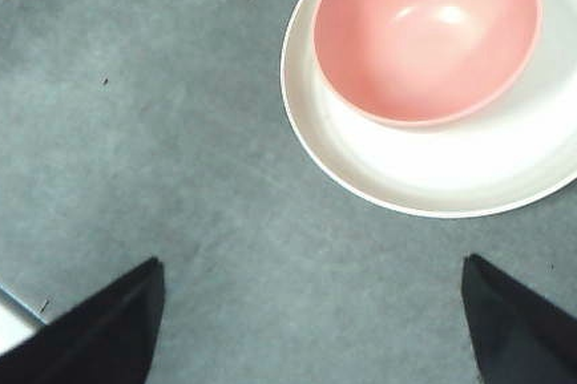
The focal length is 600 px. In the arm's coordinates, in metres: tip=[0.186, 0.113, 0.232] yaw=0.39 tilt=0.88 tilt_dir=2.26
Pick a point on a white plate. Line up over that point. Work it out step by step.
White plate: at (500, 160)
Spot straight below the gripper: (450, 367)
Gap right in the picture ≈ 0.038 m
Gap up in the picture ≈ 0.105 m
Picture right, in the arm's axes = (cos(yaw), sin(yaw)) = (cos(0.39), sin(0.39)) = (0.925, 0.380)
Picture up, in the arm's axes = (-sin(yaw), cos(yaw)) = (-0.380, 0.925)
Move = gap right * picture right + gap up * picture up = 0.038 * (0.925, 0.380) + 0.105 * (-0.380, 0.925) = (-0.005, 0.112) m
Goal = tip + move = (0.186, 0.113) + (-0.005, 0.112) = (0.181, 0.225) m
Distance to move = sqrt((-0.005)^2 + 0.112^2) = 0.112 m
Already lined up (within 0.02 m)? 0.112 >= 0.02, so no
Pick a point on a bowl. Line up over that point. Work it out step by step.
Bowl: at (426, 28)
Spot straight below the gripper: (450, 367)
Gap right in the picture ≈ 0.005 m, after correcting for the viewing angle (in raw pixels, the point is left of the landing spot)
Gap up in the picture ≈ 0.199 m
Picture right, in the arm's axes = (cos(yaw), sin(yaw)) = (cos(0.39), sin(0.39)) = (0.925, 0.380)
Picture up, in the arm's axes = (-sin(yaw), cos(yaw)) = (-0.380, 0.925)
Move = gap right * picture right + gap up * picture up = 0.005 * (0.925, 0.380) + 0.199 * (-0.380, 0.925) = (-0.071, 0.186) m
Goal = tip + move = (0.186, 0.113) + (-0.071, 0.186) = (0.115, 0.299) m
Distance to move = sqrt((-0.071)^2 + 0.186^2) = 0.199 m
Already lined up (within 0.02 m)? 0.199 >= 0.02, so no
